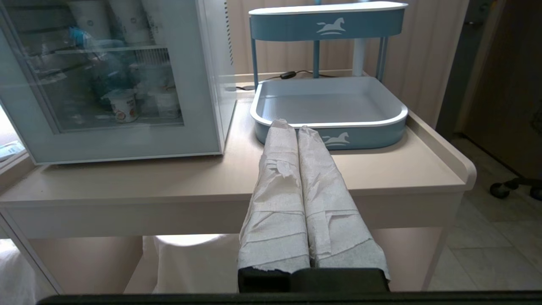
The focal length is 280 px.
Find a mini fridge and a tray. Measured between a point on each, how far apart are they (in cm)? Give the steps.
Mini fridge: at (157, 111), depth ≈ 52.5 cm
Tray: at (347, 107), depth ≈ 75.0 cm
Offset across the image ≈ 42.6 cm
Depth offset = 75.0 - 52.5 = 22.5 cm
Straight-line distance = √(offset across the image² + depth offset²) = √(42.6² + 22.5²) = 48.2 cm
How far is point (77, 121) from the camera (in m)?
0.515
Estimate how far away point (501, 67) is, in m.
1.971
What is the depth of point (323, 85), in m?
0.829
